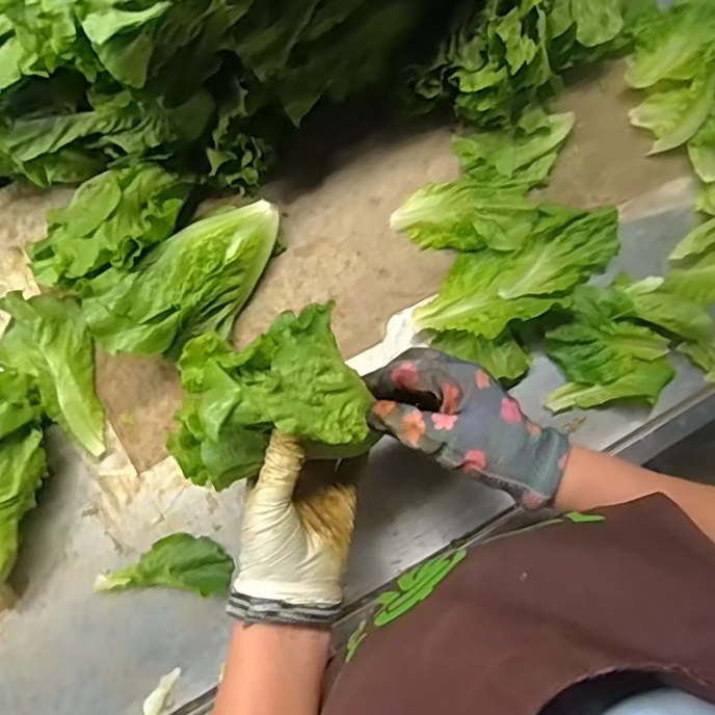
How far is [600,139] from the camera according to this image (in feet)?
1.77

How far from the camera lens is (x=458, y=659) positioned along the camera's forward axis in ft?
0.69

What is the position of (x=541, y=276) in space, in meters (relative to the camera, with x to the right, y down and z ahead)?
(0.152, -0.067, 0.496)

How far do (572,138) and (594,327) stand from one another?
0.18 meters

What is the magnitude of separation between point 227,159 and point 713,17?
1.462 ft

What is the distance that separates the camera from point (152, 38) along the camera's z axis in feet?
1.11

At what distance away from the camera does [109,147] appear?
1.524ft

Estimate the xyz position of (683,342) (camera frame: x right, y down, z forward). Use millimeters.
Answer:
(267, -12, 492)

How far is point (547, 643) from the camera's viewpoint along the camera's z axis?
197 mm

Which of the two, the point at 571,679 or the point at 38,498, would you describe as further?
the point at 38,498

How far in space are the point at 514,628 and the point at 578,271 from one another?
0.36 m

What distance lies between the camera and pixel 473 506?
475 millimetres

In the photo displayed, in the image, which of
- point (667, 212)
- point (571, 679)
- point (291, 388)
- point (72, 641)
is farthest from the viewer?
point (667, 212)

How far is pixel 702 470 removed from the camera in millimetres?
703

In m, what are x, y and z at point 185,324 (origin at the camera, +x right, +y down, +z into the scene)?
(-0.133, -0.025, 0.462)

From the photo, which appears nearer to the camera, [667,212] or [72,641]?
[72,641]

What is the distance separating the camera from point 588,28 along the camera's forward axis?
19.76 inches

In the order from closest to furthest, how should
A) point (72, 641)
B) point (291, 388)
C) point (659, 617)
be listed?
point (659, 617) → point (291, 388) → point (72, 641)

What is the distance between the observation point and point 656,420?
19.17 inches

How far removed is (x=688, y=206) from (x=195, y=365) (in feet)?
1.44

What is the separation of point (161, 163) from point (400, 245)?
0.21m

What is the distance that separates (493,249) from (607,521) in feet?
0.86

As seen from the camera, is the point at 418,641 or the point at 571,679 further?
the point at 418,641
